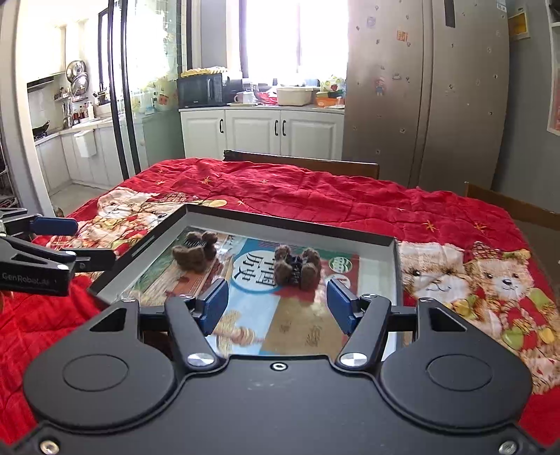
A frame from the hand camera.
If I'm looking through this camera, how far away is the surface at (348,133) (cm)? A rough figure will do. 128
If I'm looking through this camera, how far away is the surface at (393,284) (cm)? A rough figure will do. 27
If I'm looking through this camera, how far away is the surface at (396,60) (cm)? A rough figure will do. 101
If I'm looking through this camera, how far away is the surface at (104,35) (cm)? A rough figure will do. 229
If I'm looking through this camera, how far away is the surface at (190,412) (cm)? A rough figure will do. 4
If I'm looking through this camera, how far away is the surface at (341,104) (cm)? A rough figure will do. 165
